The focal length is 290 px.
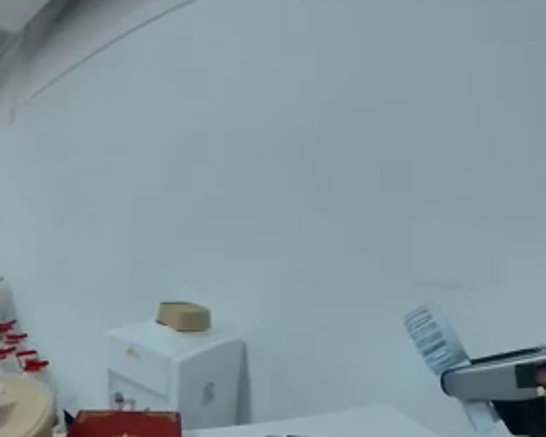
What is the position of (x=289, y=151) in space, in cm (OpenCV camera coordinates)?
(4.8, -19.9, 87.8)

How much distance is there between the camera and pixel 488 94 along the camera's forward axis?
0.656 m

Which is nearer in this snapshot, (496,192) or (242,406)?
(496,192)

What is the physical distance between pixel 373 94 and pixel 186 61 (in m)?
0.769

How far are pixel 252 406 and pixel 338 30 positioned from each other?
3.992ft

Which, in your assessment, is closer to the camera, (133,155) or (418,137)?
(418,137)

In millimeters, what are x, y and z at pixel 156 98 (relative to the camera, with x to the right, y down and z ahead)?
(-477, -510, 1194)

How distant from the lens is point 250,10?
3.432 ft

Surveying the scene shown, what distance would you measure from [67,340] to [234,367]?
115.2 centimetres

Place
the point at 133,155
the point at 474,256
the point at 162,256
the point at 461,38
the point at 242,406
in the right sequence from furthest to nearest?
the point at 133,155 → the point at 162,256 → the point at 242,406 → the point at 461,38 → the point at 474,256

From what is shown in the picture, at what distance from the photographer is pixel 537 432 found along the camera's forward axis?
0.156 m

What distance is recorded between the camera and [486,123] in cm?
65.0

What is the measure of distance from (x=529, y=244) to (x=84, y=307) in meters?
1.723

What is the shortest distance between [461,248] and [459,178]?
0.175 metres

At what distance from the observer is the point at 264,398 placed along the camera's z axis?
790 mm

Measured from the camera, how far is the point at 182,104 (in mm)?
1114

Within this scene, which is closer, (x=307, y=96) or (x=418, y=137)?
(x=418, y=137)

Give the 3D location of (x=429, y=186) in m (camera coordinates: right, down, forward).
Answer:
(0.388, -0.092, 0.691)

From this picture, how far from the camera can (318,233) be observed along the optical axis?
0.799m

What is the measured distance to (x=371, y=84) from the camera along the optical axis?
2.621ft

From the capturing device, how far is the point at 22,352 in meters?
1.136

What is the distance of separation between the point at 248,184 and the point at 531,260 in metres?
0.798

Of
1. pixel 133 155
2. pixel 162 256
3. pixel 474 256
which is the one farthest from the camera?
pixel 133 155
